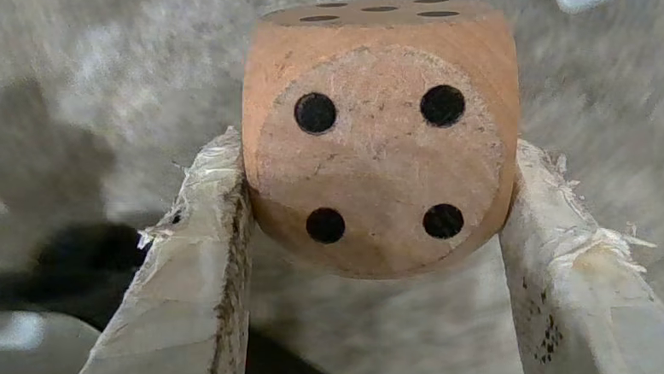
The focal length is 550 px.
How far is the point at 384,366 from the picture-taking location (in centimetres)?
56.5

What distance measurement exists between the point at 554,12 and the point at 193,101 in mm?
347

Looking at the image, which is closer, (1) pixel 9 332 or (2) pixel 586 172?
(1) pixel 9 332

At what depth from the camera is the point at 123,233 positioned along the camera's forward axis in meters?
0.569

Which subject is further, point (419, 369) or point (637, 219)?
point (419, 369)

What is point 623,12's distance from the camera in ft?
1.532

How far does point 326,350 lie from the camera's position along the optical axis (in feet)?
1.881

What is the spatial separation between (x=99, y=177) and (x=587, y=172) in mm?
488

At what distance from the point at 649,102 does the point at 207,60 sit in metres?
0.408

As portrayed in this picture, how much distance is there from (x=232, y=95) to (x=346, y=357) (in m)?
0.292

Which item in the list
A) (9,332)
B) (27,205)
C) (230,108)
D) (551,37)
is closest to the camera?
(9,332)

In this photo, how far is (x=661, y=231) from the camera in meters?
0.494

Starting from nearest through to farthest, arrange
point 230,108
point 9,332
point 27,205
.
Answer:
point 9,332 → point 230,108 → point 27,205

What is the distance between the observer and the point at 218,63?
1.766 feet

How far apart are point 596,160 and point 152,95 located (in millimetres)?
430

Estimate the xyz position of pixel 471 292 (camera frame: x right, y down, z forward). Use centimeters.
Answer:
(13.5, 10.2, 53.5)

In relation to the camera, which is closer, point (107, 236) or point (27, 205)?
point (107, 236)

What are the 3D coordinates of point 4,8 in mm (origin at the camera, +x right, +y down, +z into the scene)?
(-344, -187, 569)

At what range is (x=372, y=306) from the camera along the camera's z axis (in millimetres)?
555

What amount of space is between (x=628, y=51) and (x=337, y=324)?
0.372 metres

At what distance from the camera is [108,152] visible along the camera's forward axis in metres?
0.577

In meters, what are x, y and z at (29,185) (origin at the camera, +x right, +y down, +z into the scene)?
(-0.334, -0.002, 0.602)

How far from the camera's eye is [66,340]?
33.9 centimetres
